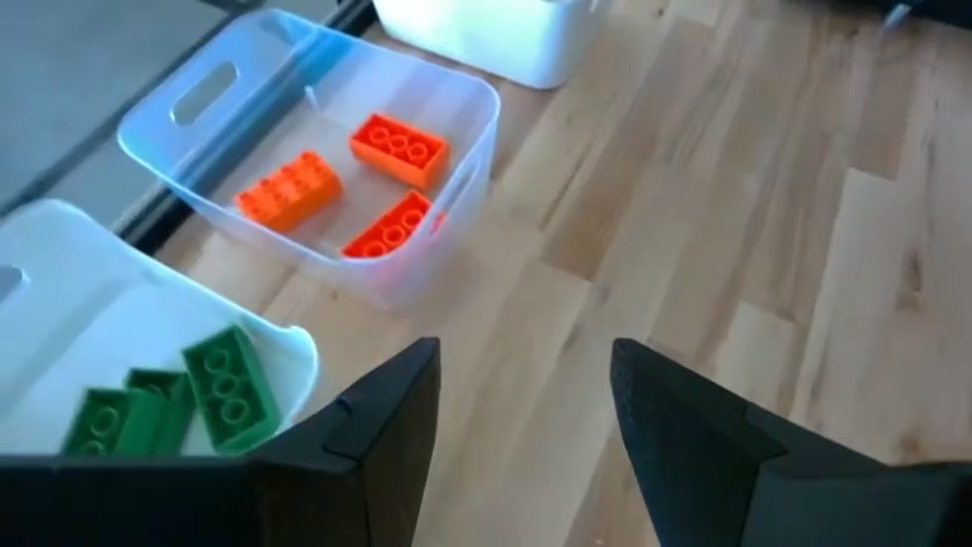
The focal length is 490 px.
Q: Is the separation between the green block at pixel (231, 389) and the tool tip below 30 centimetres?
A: yes
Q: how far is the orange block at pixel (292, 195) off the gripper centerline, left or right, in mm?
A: left by 144 millimetres
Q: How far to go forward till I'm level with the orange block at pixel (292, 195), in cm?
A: 23.2 centimetres
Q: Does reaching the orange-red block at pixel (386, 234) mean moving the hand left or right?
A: left
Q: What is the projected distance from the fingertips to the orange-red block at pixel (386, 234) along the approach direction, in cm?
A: 20.3 centimetres
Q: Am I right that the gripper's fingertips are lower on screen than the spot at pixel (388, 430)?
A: no
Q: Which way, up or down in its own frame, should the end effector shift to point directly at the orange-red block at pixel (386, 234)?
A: down
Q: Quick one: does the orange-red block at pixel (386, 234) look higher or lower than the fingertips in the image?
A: higher
